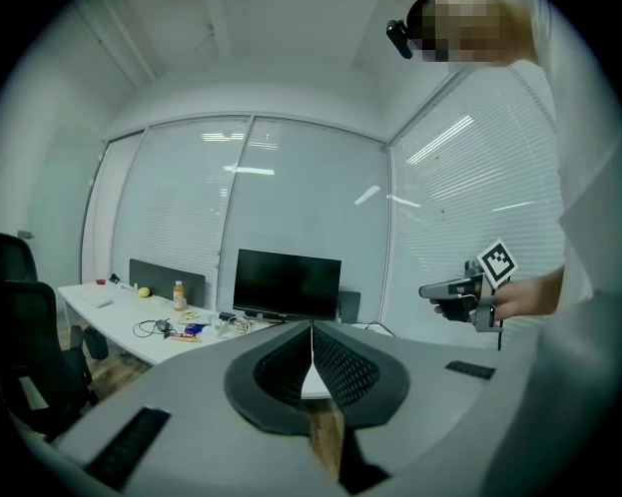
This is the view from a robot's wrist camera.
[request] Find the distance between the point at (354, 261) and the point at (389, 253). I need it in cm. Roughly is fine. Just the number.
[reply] 31
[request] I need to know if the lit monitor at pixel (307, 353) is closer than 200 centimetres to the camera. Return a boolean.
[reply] not in frame
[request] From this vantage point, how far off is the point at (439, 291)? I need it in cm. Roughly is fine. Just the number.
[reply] 23
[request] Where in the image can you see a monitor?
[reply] (286, 283)
